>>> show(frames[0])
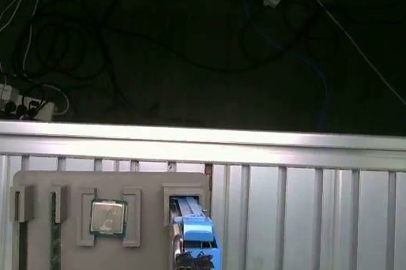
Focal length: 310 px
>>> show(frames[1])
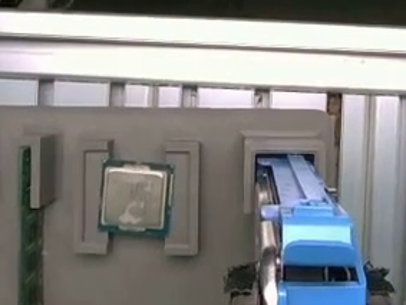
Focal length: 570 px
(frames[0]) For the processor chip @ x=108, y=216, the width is 4 cm.
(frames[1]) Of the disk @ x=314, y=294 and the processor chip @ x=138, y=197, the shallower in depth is the disk.
